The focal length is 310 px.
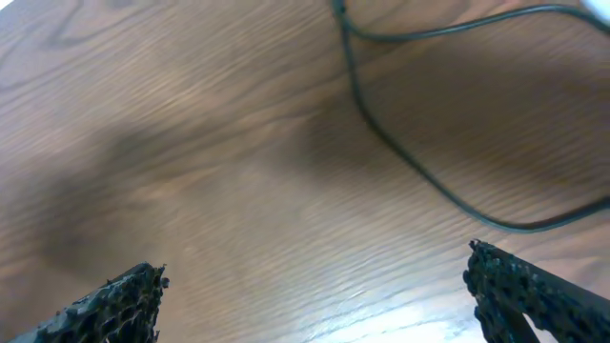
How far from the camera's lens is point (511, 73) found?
22.7 cm

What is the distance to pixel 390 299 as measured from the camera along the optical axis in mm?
222

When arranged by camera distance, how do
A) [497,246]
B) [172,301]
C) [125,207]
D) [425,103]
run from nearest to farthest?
[497,246] → [425,103] → [172,301] → [125,207]

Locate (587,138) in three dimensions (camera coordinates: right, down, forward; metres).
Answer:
(0.193, -0.021, 0.207)

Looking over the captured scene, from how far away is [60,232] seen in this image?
0.310 meters

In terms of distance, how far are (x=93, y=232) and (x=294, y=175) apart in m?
0.209

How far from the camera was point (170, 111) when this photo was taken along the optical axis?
30.1 cm

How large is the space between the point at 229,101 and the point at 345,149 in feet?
0.386

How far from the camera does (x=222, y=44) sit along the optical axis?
0.981 feet

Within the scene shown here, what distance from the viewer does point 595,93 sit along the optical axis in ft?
0.688

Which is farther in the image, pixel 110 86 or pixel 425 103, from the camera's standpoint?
pixel 110 86

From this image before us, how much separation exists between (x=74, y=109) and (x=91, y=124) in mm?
34

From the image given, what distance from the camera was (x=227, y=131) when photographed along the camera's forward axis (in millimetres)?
281

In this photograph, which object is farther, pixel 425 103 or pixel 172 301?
pixel 172 301

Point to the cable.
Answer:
[377,128]

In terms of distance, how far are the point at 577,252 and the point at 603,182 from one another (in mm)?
49

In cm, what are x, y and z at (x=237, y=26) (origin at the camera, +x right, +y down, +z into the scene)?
(-6.2, -13.9, 29.8)

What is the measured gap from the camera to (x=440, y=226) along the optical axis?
0.222 metres
